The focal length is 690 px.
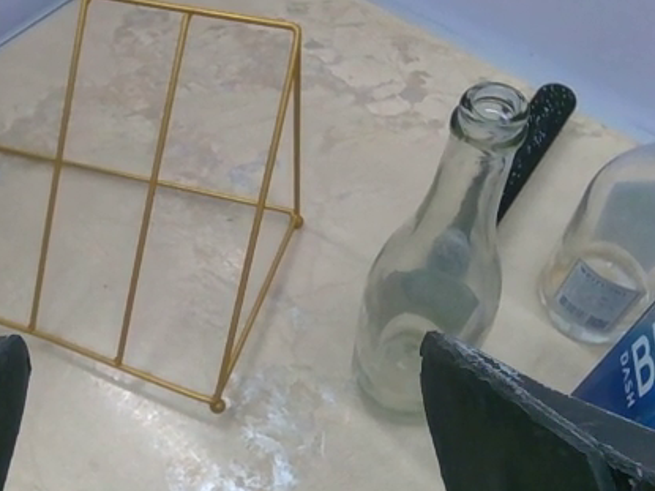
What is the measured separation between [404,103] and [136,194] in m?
0.287

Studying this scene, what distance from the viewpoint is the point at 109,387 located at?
53.7 centimetres

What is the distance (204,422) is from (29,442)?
0.459 ft

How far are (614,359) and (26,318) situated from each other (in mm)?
452

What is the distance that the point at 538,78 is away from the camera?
743 millimetres

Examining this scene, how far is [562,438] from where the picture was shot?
3.63 inches

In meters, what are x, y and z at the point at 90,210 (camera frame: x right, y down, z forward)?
(-0.227, -0.034, 0.633)

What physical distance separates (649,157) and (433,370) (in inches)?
15.25

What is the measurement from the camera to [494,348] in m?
0.573

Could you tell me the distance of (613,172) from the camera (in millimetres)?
488

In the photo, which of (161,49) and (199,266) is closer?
(199,266)

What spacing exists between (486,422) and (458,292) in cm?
28.7

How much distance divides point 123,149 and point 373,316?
357mm

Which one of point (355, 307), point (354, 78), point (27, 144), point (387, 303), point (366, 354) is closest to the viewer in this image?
point (387, 303)

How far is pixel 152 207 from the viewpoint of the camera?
2.091 feet

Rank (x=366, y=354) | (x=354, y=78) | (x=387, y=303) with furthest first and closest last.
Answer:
(x=354, y=78)
(x=366, y=354)
(x=387, y=303)

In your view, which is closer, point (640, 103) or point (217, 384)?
point (217, 384)

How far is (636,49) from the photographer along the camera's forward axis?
26.70 inches

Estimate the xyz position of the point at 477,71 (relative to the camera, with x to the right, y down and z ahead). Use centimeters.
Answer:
(15.2, -18.0, 74.6)

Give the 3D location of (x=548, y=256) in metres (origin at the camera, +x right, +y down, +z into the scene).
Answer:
(0.187, 0.010, 0.623)

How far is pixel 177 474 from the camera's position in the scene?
50.2 cm

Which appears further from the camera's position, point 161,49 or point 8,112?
point 161,49

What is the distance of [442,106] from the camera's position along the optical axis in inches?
28.27
